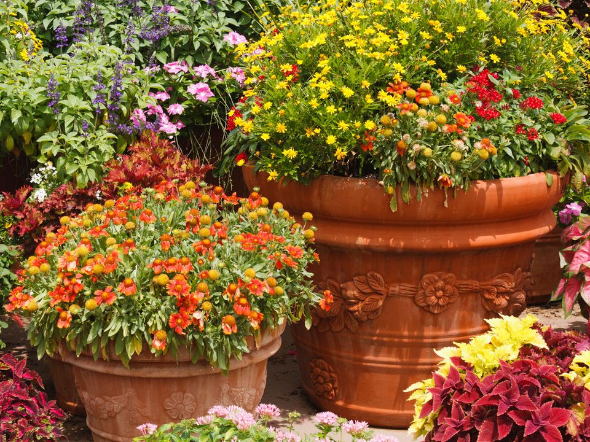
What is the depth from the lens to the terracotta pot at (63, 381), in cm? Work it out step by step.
Opposite edges: (56, 353), (75, 415)
Actual size across the view: about 29.0 cm
Size in the image = sqrt((75 - 56)^2 + (415 - 353)^2) = 65 px
Focal length: about 840 px
Distance = focal length * actual size / size in the image = 840 * 29.0 / 65 = 374.8 cm
